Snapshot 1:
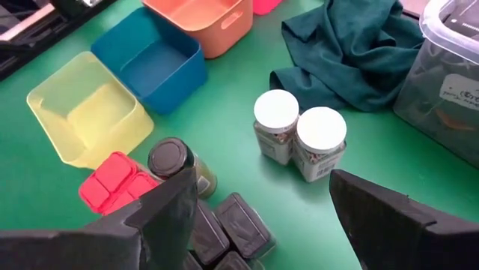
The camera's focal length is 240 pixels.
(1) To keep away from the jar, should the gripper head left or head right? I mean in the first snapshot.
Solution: left
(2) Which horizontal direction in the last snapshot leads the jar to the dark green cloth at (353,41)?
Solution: right
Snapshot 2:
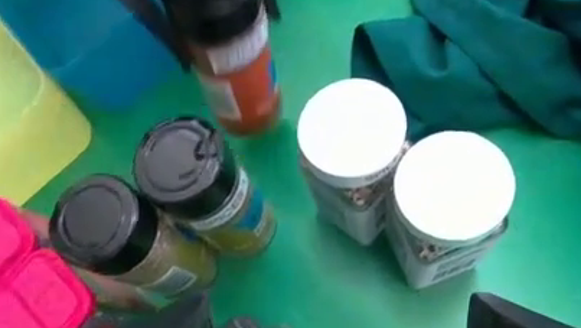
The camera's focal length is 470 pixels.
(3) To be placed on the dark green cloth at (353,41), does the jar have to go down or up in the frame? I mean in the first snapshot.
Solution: up
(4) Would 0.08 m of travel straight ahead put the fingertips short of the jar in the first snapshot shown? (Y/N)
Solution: Y
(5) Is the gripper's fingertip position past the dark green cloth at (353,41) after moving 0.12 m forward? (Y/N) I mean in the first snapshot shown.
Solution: N
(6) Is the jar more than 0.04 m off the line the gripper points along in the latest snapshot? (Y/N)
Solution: N
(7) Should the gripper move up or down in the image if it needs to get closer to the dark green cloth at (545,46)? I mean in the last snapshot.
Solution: up
